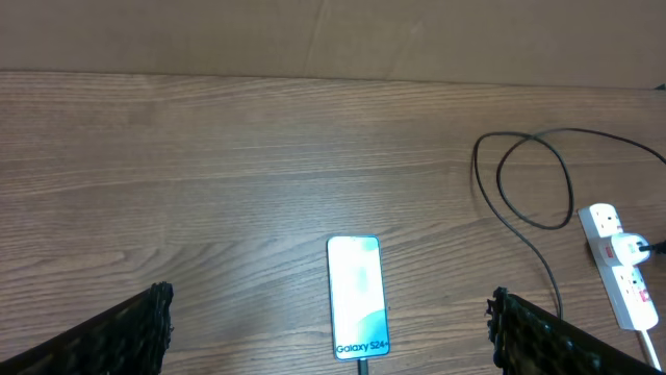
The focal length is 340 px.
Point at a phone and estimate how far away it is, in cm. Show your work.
Position in the image: (359, 317)
Edges: (331, 299), (384, 295)
Apparent size = √((384 − 331)² + (299 − 295)²) = 53 px
Physical size ≈ 7.4 cm
Depth = focal length × physical size / apparent size = 340 × 7.4 / 53 = 47.5 cm
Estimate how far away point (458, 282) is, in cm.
50.8
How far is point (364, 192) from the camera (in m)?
0.515
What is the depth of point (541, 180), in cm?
60.6
